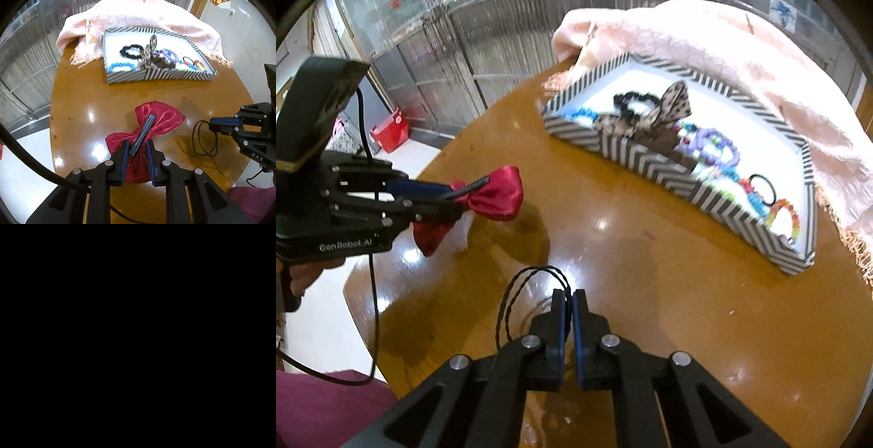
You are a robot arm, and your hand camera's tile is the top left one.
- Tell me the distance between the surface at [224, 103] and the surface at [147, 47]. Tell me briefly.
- approx 28.5 centimetres
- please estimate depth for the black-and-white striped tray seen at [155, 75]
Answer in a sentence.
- I'd say 21.7 centimetres.
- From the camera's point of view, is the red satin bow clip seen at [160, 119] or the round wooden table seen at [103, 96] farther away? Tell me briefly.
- The round wooden table, by depth.
